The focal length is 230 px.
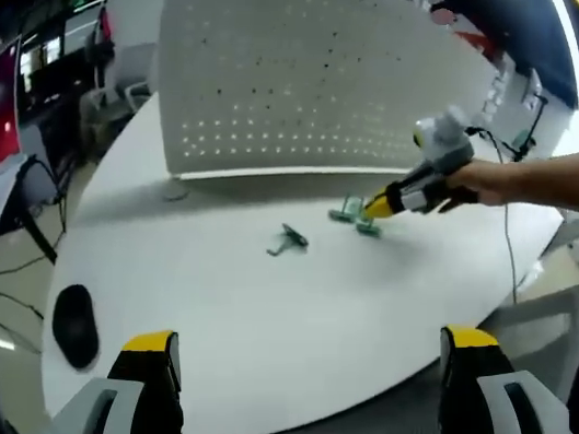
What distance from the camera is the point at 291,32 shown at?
24.7 centimetres

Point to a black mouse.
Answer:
(74, 326)

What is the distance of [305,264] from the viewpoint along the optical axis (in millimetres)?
290

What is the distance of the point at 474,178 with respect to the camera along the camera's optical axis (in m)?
0.221

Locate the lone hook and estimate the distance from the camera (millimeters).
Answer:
[287, 243], 309 millimeters

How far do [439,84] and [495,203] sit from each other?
28.7 centimetres

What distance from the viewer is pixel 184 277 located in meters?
0.250

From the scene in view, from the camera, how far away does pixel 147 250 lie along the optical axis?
10.37 inches

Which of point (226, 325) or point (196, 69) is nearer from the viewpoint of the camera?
point (226, 325)

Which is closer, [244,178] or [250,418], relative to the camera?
[250,418]

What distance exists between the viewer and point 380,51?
0.949 ft

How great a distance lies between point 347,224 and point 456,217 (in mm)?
295

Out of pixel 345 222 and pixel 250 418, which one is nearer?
pixel 250 418

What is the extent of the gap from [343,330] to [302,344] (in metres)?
0.049

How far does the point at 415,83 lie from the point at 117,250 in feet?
1.861

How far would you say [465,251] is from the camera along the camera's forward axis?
0.347 meters

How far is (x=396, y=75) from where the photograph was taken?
1.073ft

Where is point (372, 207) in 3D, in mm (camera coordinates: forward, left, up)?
(322, -120, 15)

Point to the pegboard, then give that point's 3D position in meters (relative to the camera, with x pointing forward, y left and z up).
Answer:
(315, 77), at (0.308, -0.036, 0.215)

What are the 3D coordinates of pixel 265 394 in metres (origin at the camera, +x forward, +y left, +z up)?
(0.172, 0.026, -0.165)

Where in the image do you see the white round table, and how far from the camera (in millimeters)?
(228, 329), 215 millimeters
